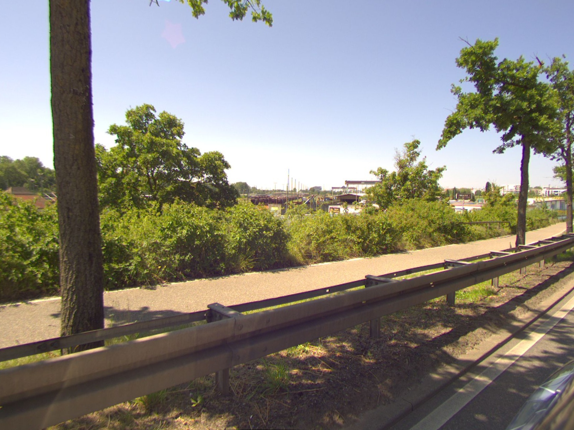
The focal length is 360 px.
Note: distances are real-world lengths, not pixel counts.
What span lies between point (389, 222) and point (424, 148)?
9971mm

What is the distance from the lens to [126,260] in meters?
5.88

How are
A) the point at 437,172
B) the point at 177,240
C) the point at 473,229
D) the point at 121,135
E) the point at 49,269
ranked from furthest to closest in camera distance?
1. the point at 437,172
2. the point at 473,229
3. the point at 121,135
4. the point at 177,240
5. the point at 49,269

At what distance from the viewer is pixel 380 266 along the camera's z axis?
8506 millimetres

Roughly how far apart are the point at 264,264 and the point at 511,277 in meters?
5.08

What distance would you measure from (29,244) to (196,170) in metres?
8.02

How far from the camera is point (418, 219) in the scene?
13.8 m

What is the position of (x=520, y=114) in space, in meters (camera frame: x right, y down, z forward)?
(6.35, -2.65, 10.11)

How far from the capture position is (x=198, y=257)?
660cm

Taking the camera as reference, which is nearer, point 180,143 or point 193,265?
point 193,265

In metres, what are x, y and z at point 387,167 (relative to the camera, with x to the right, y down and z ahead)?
(5.47, -2.48, 19.85)

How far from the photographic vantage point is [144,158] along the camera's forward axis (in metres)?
10.9

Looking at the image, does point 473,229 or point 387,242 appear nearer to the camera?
point 387,242

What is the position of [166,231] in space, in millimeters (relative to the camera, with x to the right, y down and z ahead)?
(-2232, 302, 6479)

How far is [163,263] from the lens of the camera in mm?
6266

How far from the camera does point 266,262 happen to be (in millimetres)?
7552

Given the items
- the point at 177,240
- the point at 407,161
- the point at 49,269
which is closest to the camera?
the point at 49,269

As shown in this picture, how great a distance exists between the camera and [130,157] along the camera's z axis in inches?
443

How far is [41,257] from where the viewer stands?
5405 mm

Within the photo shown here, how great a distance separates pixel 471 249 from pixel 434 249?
1.53 metres

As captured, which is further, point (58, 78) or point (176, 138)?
point (176, 138)

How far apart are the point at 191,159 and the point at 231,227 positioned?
260 inches

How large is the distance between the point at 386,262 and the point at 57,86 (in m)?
8.20
